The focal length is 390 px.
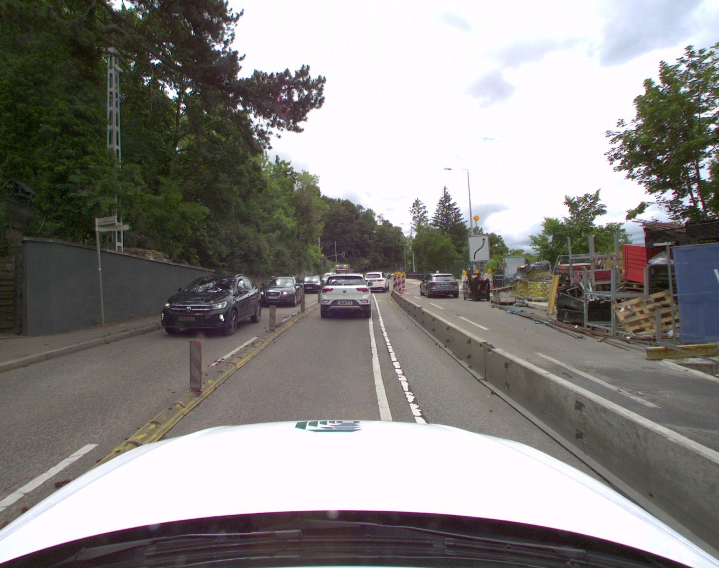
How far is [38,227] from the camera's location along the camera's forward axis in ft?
39.3

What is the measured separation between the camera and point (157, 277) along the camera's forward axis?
13.3m

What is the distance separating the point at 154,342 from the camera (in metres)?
8.50

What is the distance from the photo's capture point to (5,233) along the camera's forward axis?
424 inches

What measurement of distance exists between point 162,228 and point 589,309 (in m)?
15.5

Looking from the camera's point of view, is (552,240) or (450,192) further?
(450,192)

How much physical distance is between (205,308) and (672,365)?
916 centimetres

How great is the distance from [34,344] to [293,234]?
3392 cm

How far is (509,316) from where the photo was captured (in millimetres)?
13628

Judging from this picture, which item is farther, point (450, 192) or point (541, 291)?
point (450, 192)

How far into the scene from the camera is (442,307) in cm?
1735

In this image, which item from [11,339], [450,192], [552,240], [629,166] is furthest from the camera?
[450,192]

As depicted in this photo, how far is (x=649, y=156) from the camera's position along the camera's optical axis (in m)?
13.9

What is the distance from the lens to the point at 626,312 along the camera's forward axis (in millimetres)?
9723

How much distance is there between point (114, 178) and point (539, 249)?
2120cm

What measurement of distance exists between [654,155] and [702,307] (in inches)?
320

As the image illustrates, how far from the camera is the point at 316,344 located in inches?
338

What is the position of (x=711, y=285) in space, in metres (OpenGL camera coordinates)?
(6.37, -0.01, -7.90)

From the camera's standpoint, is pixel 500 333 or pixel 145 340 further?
pixel 500 333

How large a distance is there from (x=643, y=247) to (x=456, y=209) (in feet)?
234

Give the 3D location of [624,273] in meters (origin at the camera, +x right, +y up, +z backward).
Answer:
(7.25, 0.32, -11.74)

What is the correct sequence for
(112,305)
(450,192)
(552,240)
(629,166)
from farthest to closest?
(450,192)
(552,240)
(629,166)
(112,305)

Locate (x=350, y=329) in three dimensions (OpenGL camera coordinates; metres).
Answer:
(-0.34, -1.25, -11.11)
